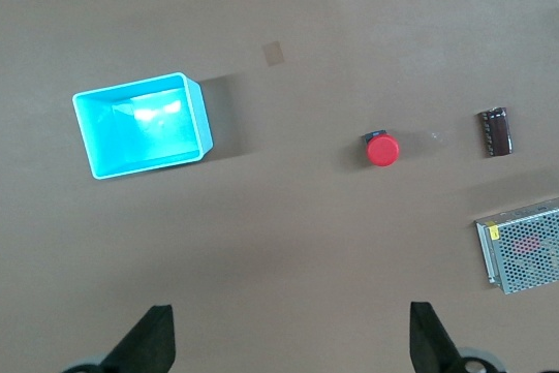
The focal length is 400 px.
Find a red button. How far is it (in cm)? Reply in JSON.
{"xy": [383, 146], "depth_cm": 48.1}
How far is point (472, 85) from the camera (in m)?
0.541
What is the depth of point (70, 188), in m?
0.576
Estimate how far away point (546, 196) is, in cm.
55.9
